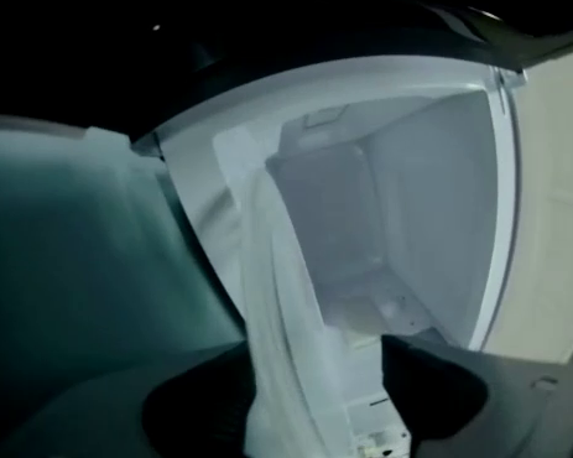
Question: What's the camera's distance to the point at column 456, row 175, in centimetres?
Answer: 12.5 cm.

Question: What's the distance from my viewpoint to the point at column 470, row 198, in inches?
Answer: 4.5 in.

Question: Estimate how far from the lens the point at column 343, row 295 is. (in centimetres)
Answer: 35.1 cm.

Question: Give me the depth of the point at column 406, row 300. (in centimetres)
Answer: 26.6 cm.

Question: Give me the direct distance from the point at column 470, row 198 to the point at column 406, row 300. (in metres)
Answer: 0.221 m.

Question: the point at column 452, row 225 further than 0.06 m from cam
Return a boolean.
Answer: True

